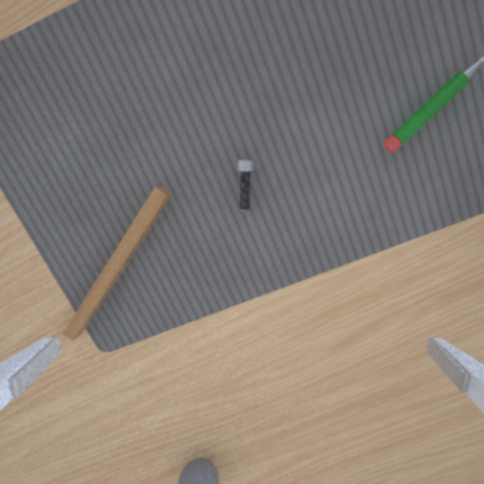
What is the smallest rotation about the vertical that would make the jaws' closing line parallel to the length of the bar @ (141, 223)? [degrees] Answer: 56
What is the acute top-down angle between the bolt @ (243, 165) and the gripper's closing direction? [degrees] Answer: 90
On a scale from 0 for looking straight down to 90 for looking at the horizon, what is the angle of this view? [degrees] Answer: 16
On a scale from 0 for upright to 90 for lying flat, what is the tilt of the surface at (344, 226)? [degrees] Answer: 90
